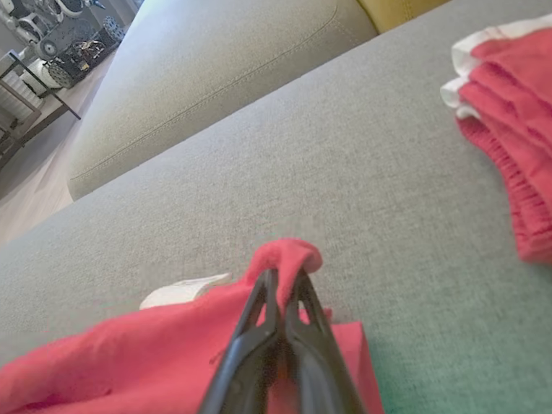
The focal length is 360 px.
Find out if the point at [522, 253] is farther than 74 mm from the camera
yes
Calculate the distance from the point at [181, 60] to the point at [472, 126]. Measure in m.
0.524 m
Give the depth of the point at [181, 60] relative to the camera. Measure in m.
0.589 m
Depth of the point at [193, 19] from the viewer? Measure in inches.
28.2 in
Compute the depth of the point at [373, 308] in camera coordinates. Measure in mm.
148 mm
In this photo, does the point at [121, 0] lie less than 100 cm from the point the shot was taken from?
no
